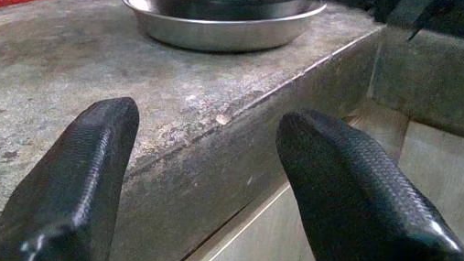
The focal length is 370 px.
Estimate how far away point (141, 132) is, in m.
0.187
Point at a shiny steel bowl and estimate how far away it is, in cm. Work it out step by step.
Pixel: (264, 27)
Edges: (134, 13), (305, 28)
Apparent size = √((305 − 134)² + (28 − 13)²) = 172 px
Real size ≈ 13.1 cm
Distance from the camera = focal length × real size ÷ apparent size = 370 × 13.1 ÷ 172 = 28.2 cm
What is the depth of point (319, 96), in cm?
28.2
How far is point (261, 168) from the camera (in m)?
0.245
